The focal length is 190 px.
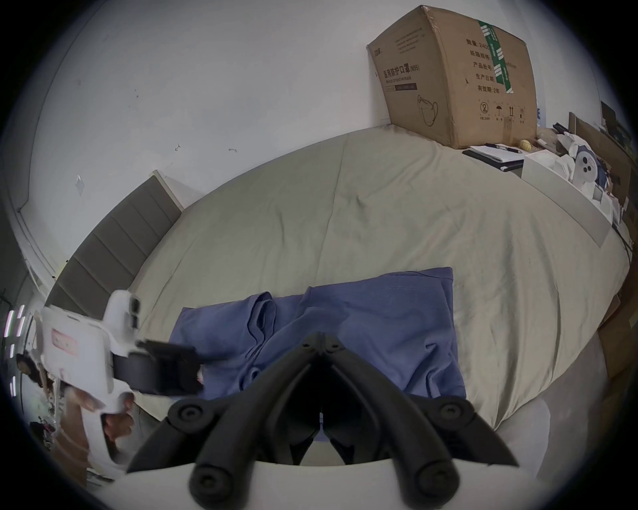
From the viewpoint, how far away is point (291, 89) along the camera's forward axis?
74.1 cm

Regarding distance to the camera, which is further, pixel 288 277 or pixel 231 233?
pixel 231 233

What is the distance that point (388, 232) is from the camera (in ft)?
0.934

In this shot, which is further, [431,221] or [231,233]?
[231,233]

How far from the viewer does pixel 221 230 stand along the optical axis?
52.0cm

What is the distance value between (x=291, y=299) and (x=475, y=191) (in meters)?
0.401

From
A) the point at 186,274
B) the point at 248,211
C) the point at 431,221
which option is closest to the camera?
the point at 431,221

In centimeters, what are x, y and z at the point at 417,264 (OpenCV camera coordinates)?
(13.1, 1.2, 22.9)

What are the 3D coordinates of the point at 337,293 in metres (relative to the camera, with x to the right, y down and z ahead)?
(0.023, 0.046, 0.225)

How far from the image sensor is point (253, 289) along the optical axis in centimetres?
29.7

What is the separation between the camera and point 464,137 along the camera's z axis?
1.339ft

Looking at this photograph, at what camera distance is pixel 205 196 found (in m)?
1.072

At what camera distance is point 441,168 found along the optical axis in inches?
14.51

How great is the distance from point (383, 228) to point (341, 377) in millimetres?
265

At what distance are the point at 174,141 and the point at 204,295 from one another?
1.166m

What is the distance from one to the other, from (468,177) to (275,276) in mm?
460

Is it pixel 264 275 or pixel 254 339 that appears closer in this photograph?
pixel 254 339

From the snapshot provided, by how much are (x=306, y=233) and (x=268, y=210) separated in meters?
0.187

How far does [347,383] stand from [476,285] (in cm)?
21.5

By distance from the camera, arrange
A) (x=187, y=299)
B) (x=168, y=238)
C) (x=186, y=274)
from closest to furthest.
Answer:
(x=187, y=299)
(x=186, y=274)
(x=168, y=238)

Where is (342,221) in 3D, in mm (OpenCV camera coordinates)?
(44, -61, 341)

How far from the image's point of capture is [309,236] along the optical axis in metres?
0.343

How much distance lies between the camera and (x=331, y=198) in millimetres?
414
